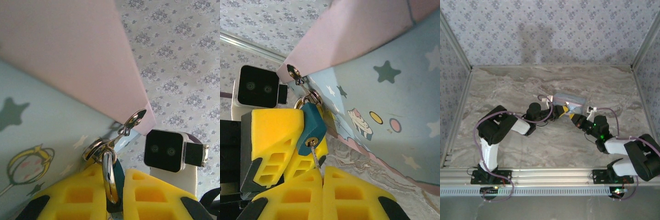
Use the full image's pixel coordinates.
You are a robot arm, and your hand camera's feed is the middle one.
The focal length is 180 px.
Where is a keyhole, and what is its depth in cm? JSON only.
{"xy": [312, 142], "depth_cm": 10.7}
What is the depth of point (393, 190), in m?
0.181
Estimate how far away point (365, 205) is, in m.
0.059
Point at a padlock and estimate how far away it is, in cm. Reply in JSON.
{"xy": [312, 124], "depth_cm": 10.3}
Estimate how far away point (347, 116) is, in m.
0.092
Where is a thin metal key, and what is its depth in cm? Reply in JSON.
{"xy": [315, 154], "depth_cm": 10.6}
